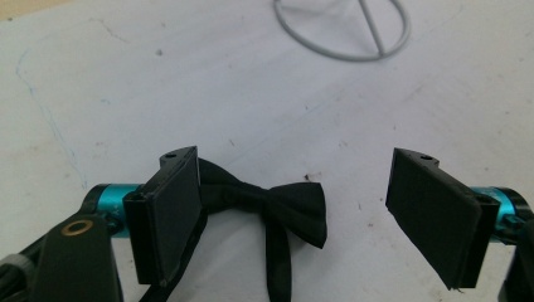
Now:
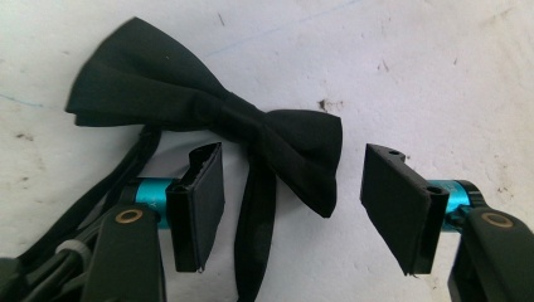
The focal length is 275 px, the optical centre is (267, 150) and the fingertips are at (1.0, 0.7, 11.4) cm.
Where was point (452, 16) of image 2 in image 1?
[381, 101]
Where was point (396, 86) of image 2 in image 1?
[355, 153]
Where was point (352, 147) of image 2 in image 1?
[336, 202]
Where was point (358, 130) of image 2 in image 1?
[337, 188]
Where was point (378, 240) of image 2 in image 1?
[376, 266]
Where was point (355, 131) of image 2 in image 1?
[335, 189]
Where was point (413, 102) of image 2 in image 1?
[372, 161]
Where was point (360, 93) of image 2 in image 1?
[331, 164]
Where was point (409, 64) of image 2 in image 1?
[361, 138]
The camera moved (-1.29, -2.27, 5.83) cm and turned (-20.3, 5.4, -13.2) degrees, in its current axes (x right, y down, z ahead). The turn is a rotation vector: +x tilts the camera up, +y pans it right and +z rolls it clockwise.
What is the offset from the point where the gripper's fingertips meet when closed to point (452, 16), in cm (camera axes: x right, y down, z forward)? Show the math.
Same point in image 1: (381, 101)
Lens distortion: small
With the camera's turn undone = (381, 101) rotated by (20.3, -5.4, 13.2) degrees = (383, 22)
Disparity in x = 383 - 452 = -69 px
Pixels from centre = 383 - 267 = 116 px
Depth = (focal length × move right - pixels from centre × move ahead) / disparity = (275 × (-1.29) - 116 × 5.83) / (-69) = (-354.75 - 676.28) / (-69) = -1031.03 / (-69) = 14.9 cm
Right of the camera ≈ 10.2 cm
Down from the camera ≈ -7.4 cm
From the fingertips = (right, down, depth) - fingertips = (10.2, -7.4, 14.9) - (1.0, 0.7, 11.4) = (9.2, -8.1, 3.5) cm
Between the fingers? no
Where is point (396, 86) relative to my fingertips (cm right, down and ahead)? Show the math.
Same point in image 1: (355, 153)
Lens distortion: small
With the camera's turn undone = (355, 153) rotated by (20.3, -5.4, 13.2) degrees = (339, 72)
Disparity in x = 339 - 396 = -57 px
Pixels from centre = 339 - 267 = 72 px
Depth = (focal length × move right - pixels from centre × move ahead) / disparity = (275 × (-1.29) - 72 × 5.83) / (-57) = (-354.75 - 419.76) / (-57) = -774.51 / (-57) = 13.6 cm
Right of the camera = (x - centre x) × depth / focal length = (396 - 267) × 13.6 / 275 = 6.4 cm
Down from the camera = (y - centre y) × depth / focal length = (86 - 150) × 13.6 / 275 = -3.2 cm
From the fingertips = (right, down, depth) - fingertips = (6.4, -3.2, 13.6) - (1.0, 0.7, 11.4) = (5.4, -3.9, 2.2) cm
Between the fingers? no
